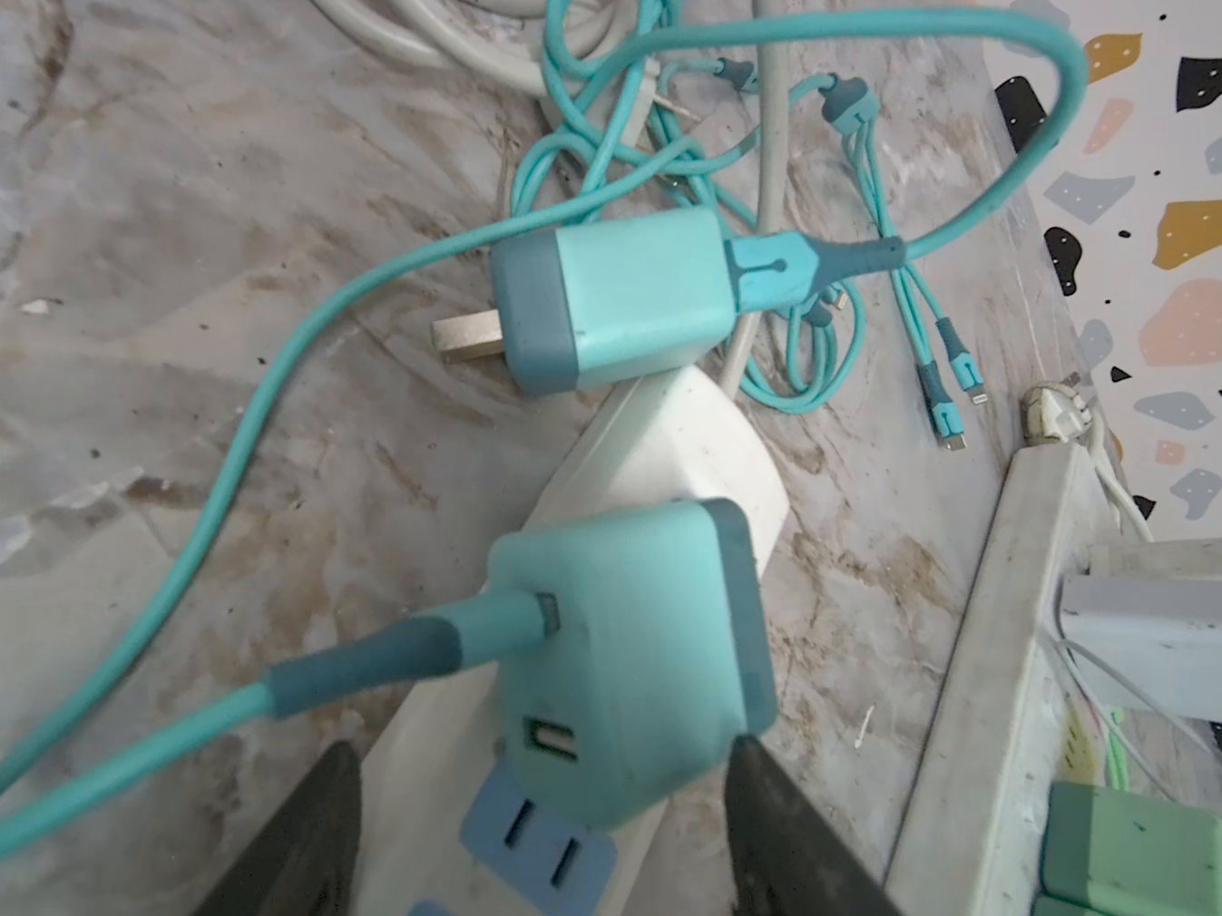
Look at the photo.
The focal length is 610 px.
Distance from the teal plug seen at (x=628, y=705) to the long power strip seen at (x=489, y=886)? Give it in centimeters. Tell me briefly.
It comes to 4.1 cm.
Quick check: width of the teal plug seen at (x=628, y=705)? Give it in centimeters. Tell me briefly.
Approximately 4.7 cm.
